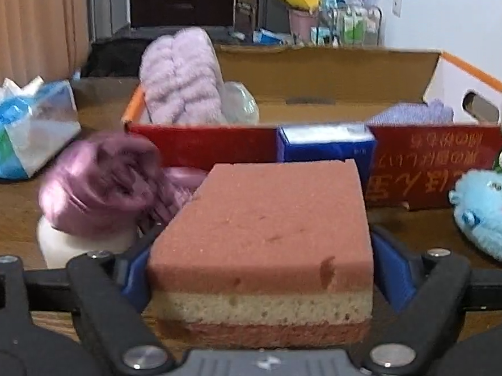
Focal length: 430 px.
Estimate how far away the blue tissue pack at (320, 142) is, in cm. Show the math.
Real span ≈ 5.7 cm
Edges: (278, 129), (373, 158)
Apparent span = √((373 − 278)² + (158 − 129)²) = 99 px
Distance = focal length × real span ÷ apparent span = 430 × 5.7 ÷ 99 = 24.8 cm
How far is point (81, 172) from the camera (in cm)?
18.9
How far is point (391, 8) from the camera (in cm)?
189.5
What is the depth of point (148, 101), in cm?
29.2
